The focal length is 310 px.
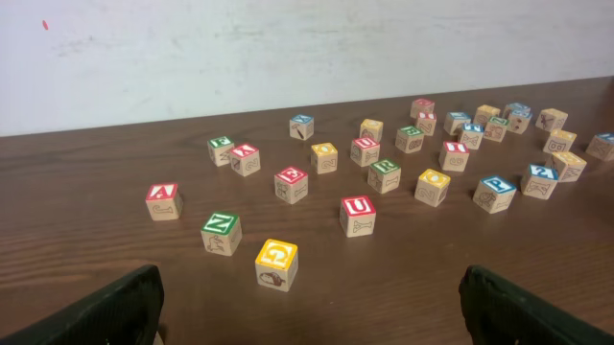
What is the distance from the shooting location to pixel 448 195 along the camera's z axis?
15.55 inches

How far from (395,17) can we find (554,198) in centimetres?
41.1

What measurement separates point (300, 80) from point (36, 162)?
44.6cm

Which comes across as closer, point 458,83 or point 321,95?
point 321,95

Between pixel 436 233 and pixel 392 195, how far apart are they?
75 mm

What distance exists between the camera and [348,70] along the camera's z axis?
0.622m

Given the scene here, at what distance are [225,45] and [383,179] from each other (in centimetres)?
36.4

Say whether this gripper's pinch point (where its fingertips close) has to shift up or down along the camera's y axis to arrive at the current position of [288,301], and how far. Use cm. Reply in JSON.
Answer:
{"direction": "down", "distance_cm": 7.8}

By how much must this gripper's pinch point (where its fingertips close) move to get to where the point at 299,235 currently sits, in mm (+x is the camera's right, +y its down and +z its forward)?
(-10, 34, 240)

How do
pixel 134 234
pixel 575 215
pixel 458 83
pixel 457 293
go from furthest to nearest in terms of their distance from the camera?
pixel 458 83 → pixel 575 215 → pixel 134 234 → pixel 457 293

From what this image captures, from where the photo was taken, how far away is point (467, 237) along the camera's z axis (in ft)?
1.097

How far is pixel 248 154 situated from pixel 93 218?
19.5 cm

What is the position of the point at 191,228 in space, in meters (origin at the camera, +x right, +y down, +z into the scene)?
(-0.130, 0.062, 0.343)

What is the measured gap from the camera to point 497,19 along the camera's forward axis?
2.119 feet

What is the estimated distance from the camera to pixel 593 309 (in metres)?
0.265

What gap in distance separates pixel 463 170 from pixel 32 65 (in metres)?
0.676

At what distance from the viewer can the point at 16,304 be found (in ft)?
0.869

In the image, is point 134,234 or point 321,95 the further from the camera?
point 321,95

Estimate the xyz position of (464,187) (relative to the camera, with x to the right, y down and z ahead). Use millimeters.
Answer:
(204, 19, 409)

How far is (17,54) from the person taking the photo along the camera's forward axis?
47.1 centimetres

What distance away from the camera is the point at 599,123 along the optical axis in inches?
22.87

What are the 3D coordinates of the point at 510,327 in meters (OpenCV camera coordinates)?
(0.048, 0.037, 0.073)

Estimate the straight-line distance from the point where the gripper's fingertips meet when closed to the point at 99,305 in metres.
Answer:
0.053

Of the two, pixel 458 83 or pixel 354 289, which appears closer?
pixel 354 289

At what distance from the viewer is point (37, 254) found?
31.0 centimetres

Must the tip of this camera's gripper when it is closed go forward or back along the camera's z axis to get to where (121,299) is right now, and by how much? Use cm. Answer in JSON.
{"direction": "back", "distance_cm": 2.1}

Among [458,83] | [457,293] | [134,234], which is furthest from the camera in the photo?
[458,83]
